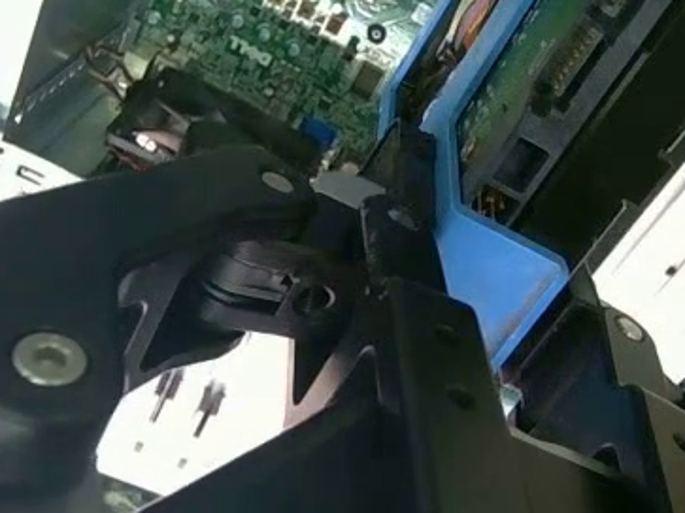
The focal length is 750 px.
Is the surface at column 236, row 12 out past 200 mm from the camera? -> yes
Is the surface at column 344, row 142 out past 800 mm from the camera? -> no
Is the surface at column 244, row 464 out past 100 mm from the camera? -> no
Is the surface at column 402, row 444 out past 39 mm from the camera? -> yes
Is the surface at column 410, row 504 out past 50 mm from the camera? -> yes
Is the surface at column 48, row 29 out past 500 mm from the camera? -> no
